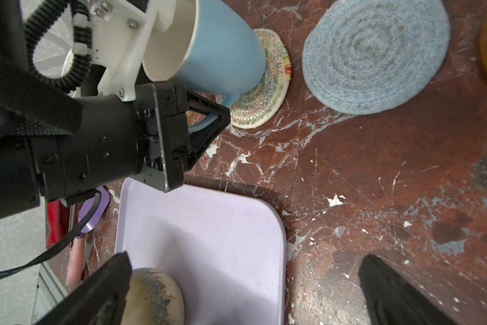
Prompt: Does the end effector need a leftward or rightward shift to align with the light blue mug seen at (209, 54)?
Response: Easy: left.

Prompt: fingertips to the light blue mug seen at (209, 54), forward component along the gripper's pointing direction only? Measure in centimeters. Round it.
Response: Close to 13 cm.

